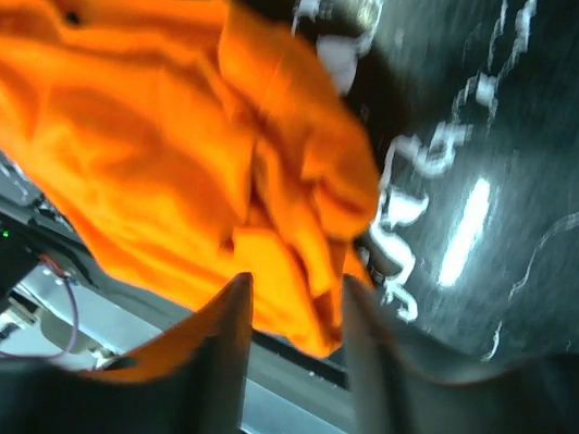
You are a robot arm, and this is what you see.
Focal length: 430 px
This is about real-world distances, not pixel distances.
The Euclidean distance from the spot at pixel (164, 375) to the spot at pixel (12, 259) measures 541 mm.
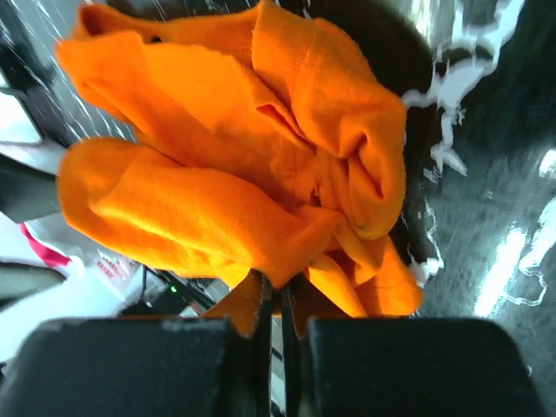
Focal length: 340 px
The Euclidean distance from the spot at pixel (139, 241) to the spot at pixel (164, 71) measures 90 mm.
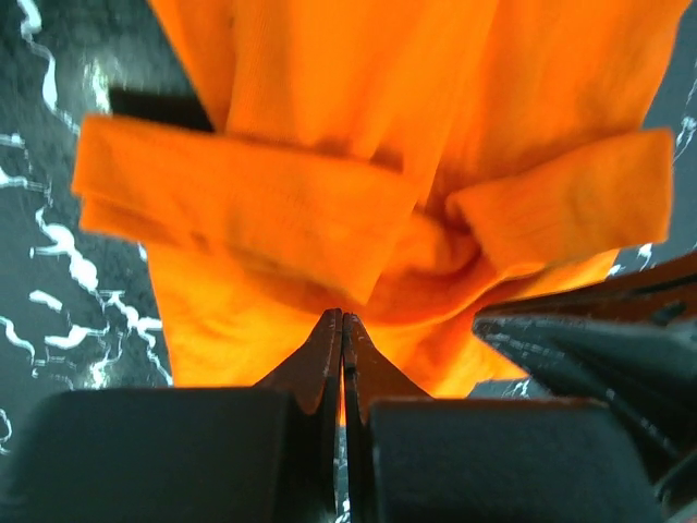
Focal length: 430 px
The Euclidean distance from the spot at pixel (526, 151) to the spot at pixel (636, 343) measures 79 mm.
